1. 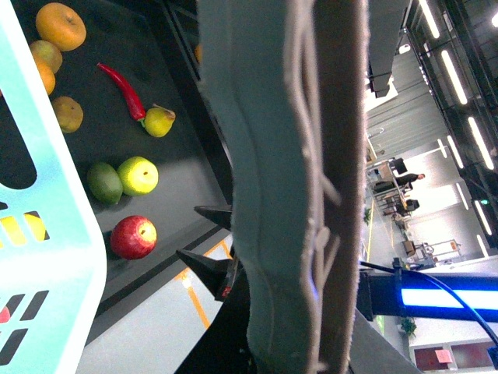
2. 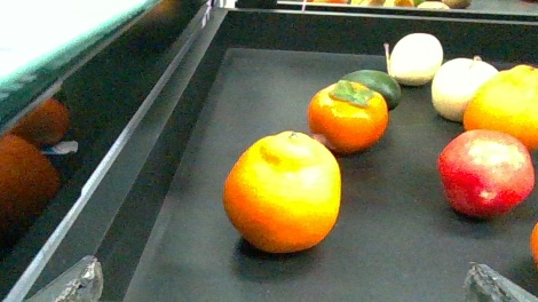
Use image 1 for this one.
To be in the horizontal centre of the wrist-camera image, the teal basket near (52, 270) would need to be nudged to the right.
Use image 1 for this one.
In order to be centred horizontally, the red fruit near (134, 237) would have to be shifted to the right.
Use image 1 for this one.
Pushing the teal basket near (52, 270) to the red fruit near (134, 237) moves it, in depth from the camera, farther
